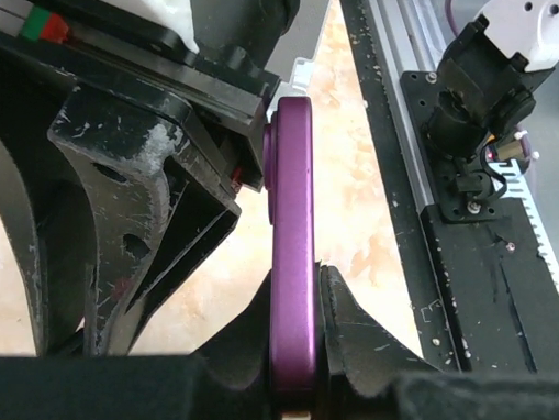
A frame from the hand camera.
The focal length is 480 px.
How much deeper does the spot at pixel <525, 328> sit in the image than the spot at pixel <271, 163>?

320 mm

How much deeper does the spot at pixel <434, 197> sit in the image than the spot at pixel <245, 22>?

354 mm

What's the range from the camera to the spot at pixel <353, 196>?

472 mm

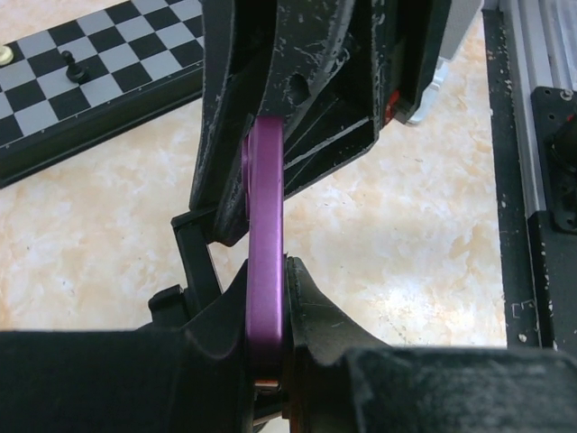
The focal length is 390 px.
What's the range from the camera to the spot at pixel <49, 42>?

439 mm

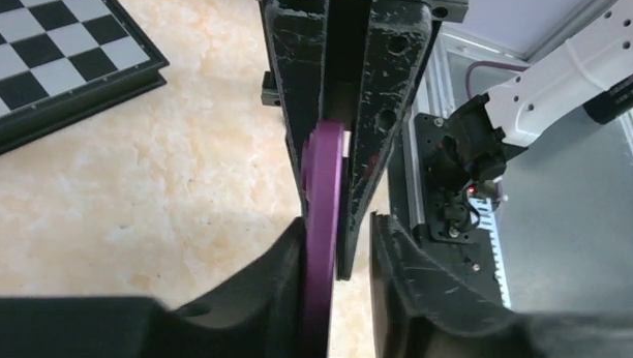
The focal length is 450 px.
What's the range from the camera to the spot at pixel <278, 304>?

78 mm

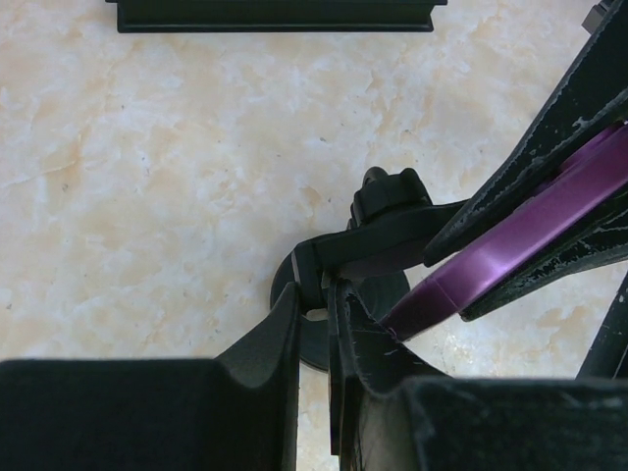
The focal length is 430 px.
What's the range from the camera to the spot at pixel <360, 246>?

137 mm

